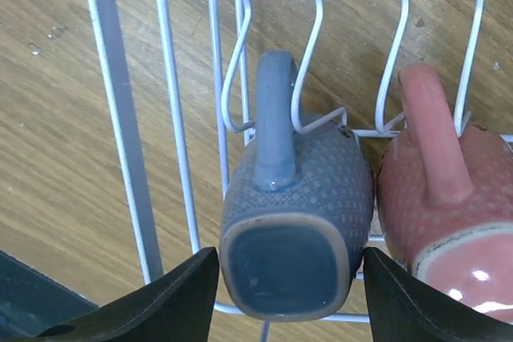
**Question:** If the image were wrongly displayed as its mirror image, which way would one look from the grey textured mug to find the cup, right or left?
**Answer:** left

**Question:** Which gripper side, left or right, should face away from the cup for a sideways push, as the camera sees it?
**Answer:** left

